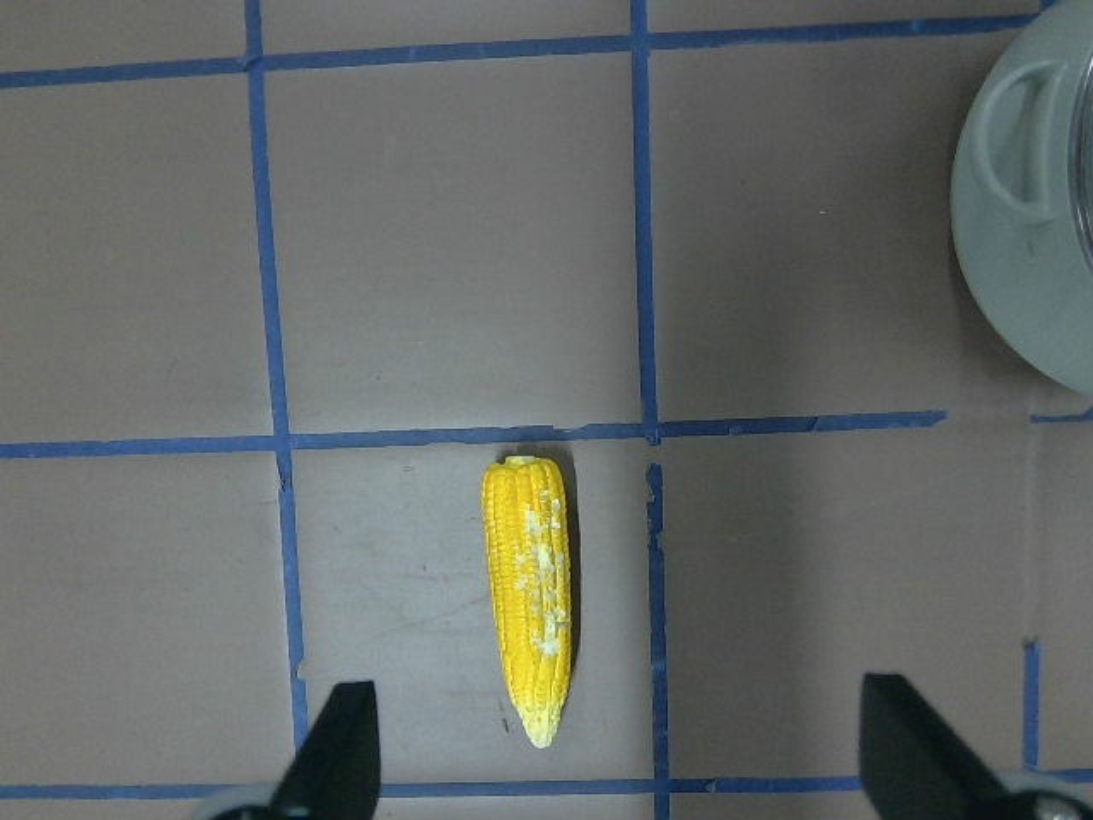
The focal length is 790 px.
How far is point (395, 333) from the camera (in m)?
0.509
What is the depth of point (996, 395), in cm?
49.7
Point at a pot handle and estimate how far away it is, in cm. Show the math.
Position in the image: (1027, 195)
Opposite edges: (1009, 209), (1019, 68)
Span in the image = √((1019 − 1009)² + (209 − 68)²) = 141 px
Real span ≈ 6.6 cm
Depth = focal length × real span ÷ span in the image = 790 × 6.6 ÷ 141 = 37.0 cm
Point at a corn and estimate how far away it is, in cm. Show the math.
Position in the image: (521, 487)
Opposite edges: (519, 456), (546, 745)
Span in the image = √((546 − 519)² + (745 − 456)²) = 290 px
Real span ≈ 18.4 cm
Depth = focal length × real span ÷ span in the image = 790 × 18.4 ÷ 290 = 50.1 cm
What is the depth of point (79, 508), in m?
0.528
